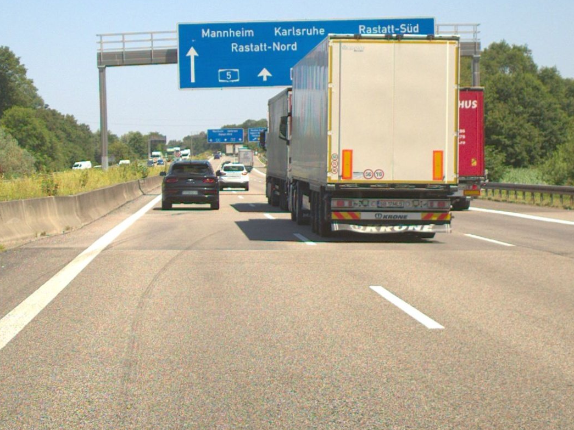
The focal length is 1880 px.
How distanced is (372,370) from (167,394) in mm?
2101

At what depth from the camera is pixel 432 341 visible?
54.1 ft

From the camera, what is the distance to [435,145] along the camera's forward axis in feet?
116

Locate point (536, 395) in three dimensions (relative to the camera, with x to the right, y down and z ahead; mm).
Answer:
(1689, 1211, 12840)

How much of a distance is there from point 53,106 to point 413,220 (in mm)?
8783

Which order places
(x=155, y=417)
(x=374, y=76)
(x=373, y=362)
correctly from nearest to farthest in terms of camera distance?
(x=155, y=417)
(x=373, y=362)
(x=374, y=76)

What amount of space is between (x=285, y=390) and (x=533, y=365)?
97.5 inches

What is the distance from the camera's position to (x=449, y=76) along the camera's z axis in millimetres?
35314

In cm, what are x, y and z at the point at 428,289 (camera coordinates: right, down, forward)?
(173, 91, 2320)

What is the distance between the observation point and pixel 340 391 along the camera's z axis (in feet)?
42.5

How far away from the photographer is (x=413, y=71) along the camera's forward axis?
35.3 m

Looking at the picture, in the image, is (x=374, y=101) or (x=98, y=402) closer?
(x=98, y=402)

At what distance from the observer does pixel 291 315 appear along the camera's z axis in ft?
63.1

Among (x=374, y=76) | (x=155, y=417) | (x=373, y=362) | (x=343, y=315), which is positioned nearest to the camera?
(x=155, y=417)

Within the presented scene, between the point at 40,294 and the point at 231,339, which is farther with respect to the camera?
the point at 40,294

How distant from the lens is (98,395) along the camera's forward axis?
41.2 ft

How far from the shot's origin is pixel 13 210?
36587mm

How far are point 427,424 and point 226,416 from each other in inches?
48.6

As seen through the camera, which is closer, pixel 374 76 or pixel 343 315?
pixel 343 315

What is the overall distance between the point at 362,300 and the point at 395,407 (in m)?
9.25

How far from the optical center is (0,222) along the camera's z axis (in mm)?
35286

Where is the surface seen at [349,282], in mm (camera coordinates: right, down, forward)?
(802, 868, 24359)

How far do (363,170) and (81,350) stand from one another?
19.9 m
